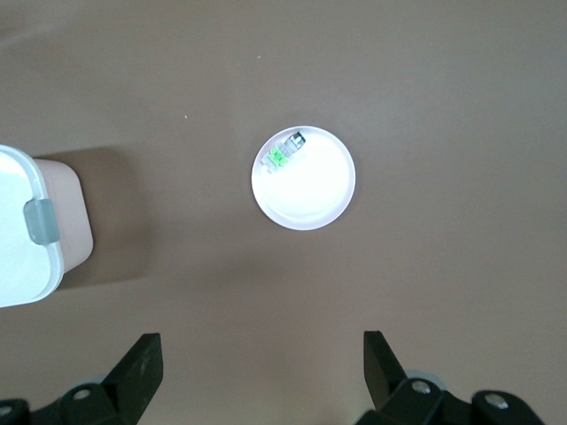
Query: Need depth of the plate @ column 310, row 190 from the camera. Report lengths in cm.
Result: The depth is 63 centimetres.
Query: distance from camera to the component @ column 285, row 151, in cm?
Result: I'd estimate 59 centimetres.
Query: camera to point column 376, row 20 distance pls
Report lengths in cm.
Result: 59 centimetres from the camera.
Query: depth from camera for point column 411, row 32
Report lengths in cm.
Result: 59 centimetres, roughly.
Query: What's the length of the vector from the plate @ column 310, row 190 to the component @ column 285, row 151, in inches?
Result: Around 3 inches, point to point.
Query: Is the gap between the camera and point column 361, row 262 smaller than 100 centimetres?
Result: Yes.
